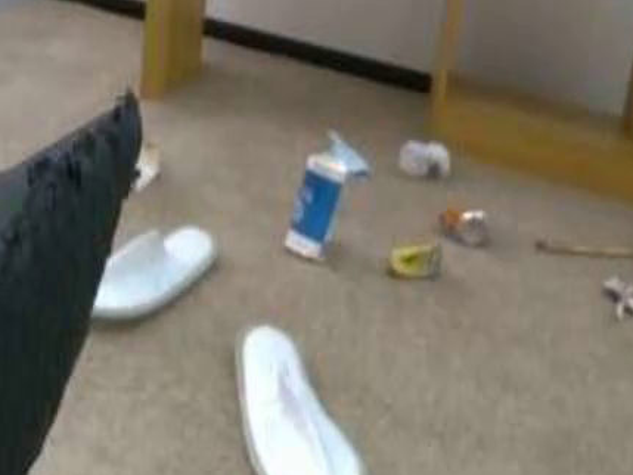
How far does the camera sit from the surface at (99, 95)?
1.574m.
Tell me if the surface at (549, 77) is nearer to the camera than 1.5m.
No.
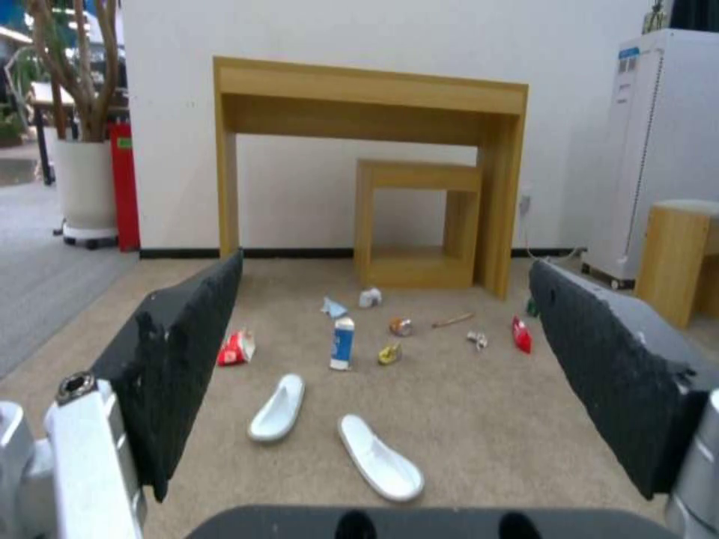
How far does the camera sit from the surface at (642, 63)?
1.851m.
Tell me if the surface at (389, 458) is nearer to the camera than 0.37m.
No.
